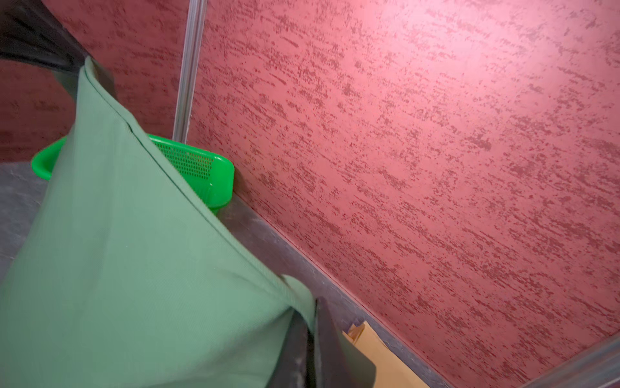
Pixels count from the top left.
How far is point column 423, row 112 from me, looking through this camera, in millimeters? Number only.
441
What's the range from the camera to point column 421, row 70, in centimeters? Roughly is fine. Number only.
43
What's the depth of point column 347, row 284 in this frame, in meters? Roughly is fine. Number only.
0.63
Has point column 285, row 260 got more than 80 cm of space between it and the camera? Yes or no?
no
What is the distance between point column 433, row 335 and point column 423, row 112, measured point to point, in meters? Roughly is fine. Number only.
0.50
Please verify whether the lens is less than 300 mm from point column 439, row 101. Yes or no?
no
